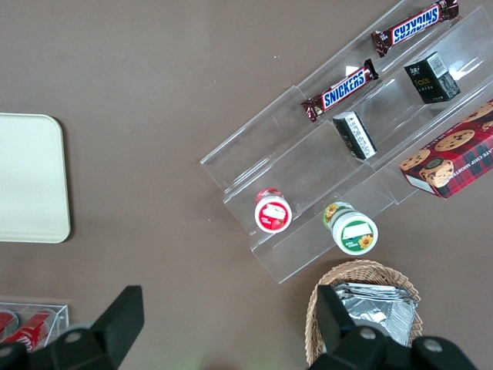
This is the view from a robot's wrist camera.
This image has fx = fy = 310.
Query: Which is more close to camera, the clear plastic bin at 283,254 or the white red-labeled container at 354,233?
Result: The white red-labeled container
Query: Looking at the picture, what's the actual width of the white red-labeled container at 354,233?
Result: About 48 mm
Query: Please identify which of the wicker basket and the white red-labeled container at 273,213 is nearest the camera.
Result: The white red-labeled container
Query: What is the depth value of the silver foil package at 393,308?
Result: About 582 mm
